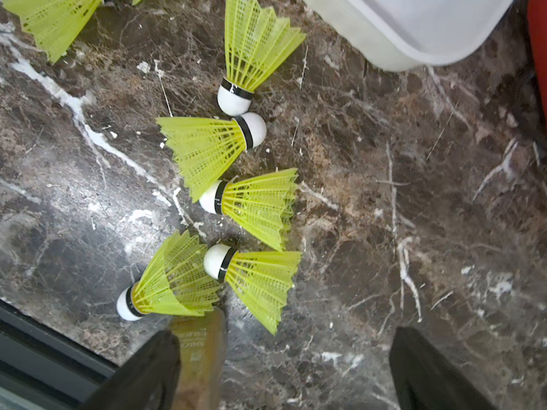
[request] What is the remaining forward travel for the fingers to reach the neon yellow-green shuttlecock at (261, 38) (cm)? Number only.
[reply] 15.0
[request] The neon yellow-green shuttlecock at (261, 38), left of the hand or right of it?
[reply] left
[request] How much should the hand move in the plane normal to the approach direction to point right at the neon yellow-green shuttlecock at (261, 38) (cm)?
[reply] 1.9 to the left, 8.6 up
